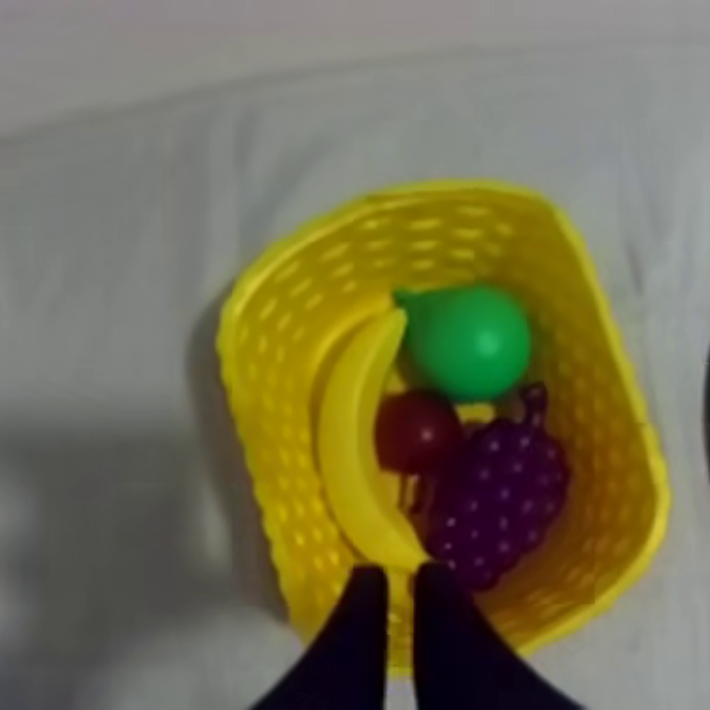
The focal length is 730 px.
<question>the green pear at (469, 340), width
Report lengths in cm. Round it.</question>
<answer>7 centimeters</answer>
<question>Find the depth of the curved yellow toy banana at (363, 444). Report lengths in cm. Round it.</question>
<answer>41 centimeters</answer>
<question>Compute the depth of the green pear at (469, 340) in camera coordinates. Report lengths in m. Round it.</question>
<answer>0.40 meters</answer>
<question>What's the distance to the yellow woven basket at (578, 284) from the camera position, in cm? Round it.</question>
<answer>35 centimeters</answer>
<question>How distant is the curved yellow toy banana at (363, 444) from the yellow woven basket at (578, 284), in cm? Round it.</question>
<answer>15 centimeters</answer>
